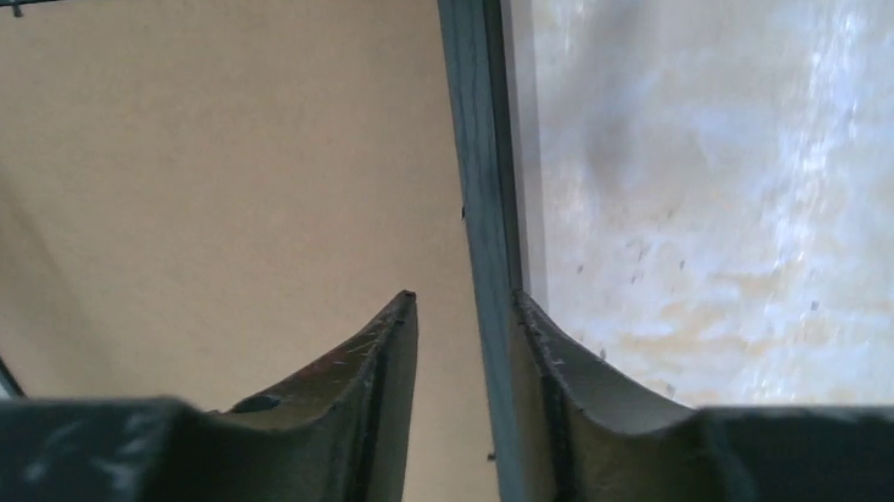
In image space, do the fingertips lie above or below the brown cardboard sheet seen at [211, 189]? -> In the photo, the fingertips are below the brown cardboard sheet seen at [211, 189].
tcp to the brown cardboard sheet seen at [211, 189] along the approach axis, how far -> I'd say 8.8 centimetres.
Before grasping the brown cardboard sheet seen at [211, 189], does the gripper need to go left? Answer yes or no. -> Yes
